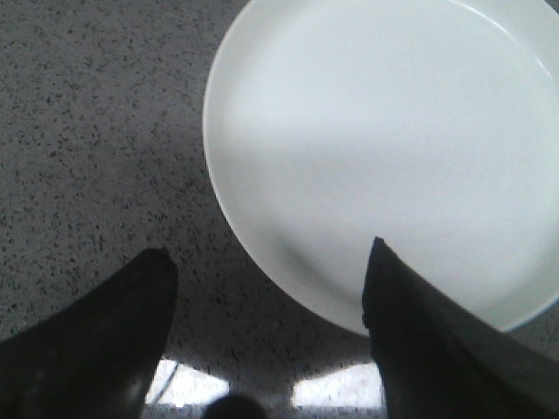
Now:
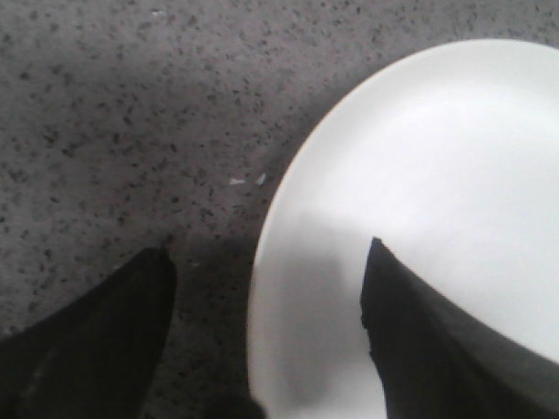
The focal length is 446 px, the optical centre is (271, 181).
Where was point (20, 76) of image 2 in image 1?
[70, 32]
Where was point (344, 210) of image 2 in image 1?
[272, 79]
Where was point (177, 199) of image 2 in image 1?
[165, 88]
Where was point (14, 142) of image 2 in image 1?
[69, 68]
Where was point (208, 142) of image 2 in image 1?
[181, 52]
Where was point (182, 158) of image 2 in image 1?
[166, 64]
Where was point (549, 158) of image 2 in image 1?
[432, 27]
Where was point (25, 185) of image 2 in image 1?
[77, 90]
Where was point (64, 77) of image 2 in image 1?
[93, 29]
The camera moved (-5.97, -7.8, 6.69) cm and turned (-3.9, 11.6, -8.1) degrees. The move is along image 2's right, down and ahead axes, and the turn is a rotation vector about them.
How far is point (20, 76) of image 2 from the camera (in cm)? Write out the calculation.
In image 1: (70, 32)
Lens distortion: small
Corrected for the turn = (70, 32) rotated by (3.9, -11.6, 8.1) degrees = (-29, -61)
Parallax in y = -61 - 76 = -137 px
Pixels from centre = -61 - 181 = -242 px
Depth = (focal length * move down - pixels from centre * move ahead) / parallax = (446 * (-7.8) - (-242) * 6.69) / (-137) = (-3478.8 - (-1618.98)) / (-137) = -1859.82 / (-137) = 13.6 cm
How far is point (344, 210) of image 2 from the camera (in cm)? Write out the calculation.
In image 1: (272, 79)
Lens distortion: small
Corrected for the turn = (272, 79) rotated by (3.9, -11.6, 8.1) degrees = (197, 39)
Parallax in y = 39 - 210 = -171 px
Pixels from centre = 39 - 181 = -142 px
Depth = (focal length * move down - pixels from centre * move ahead) / parallax = (446 * (-7.8) - (-142) * 6.69) / (-171) = (-3478.8 - (-949.98)) / (-171) = -2528.82 / (-171) = 14.8 cm
